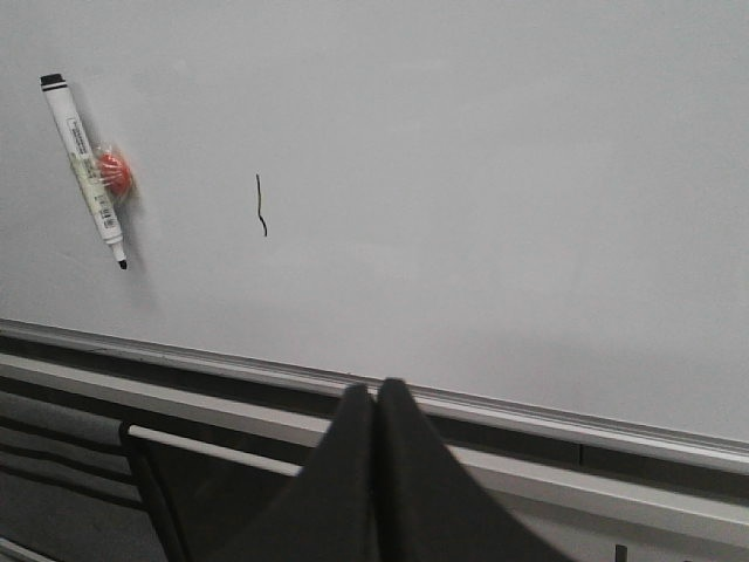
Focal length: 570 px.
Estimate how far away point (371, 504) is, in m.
0.084
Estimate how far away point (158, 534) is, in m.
0.641
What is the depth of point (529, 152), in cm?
28.8
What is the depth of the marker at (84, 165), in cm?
38.0
